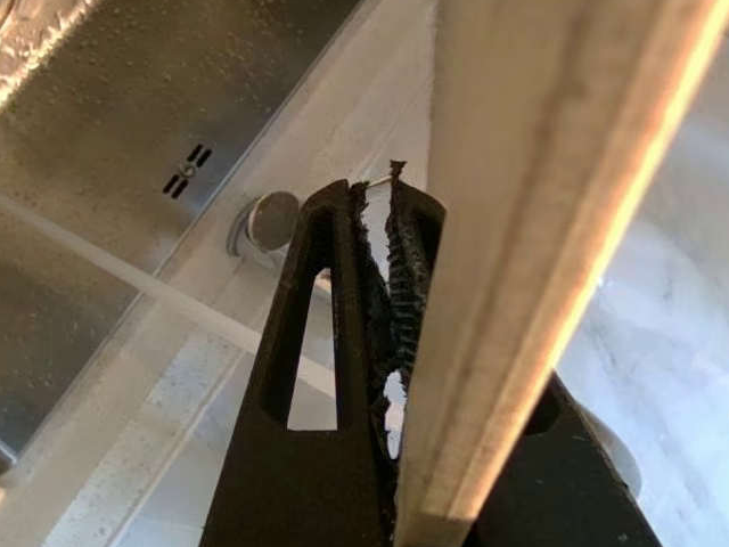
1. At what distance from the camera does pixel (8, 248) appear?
530 mm or so.
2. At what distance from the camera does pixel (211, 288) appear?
569 mm or so.
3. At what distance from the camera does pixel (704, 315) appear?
616 mm or so.
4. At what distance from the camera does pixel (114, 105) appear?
573 mm or so.
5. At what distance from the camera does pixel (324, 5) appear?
609 mm or so.
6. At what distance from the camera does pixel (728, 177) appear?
661 mm or so.
